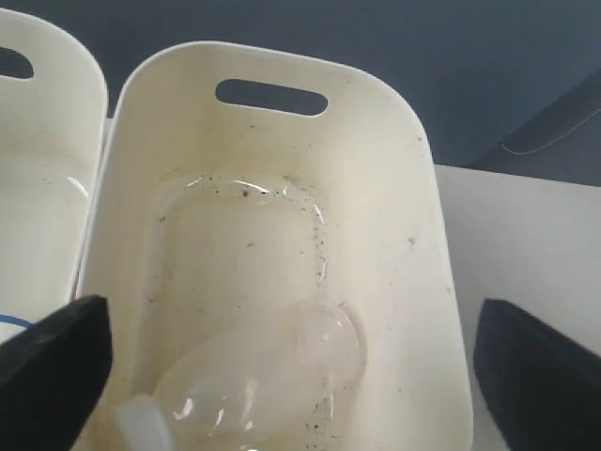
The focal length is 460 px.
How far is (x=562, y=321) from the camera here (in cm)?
42.9

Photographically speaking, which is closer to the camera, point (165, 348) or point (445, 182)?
point (165, 348)

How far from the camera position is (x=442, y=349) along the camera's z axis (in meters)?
0.238

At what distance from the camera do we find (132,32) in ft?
2.360

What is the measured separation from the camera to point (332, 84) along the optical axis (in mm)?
295

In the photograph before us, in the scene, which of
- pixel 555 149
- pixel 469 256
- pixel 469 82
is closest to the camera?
pixel 469 256

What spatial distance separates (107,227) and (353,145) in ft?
0.575

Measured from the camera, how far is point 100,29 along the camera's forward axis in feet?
2.347

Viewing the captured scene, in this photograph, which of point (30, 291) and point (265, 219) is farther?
point (265, 219)

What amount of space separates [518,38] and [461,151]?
1.218 feet

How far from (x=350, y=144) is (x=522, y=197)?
0.810 feet

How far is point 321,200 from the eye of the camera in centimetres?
39.6

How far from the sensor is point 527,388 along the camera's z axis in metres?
0.098

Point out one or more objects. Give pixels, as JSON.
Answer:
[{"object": "clear bottle", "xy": [272, 371]}]

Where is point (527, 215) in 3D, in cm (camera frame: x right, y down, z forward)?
(23.0, 0.9, 47.0)

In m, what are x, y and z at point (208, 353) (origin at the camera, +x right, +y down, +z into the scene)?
(-0.064, 0.103, 0.326)

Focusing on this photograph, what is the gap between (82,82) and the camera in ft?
0.851

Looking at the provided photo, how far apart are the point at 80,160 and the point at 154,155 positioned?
0.070m
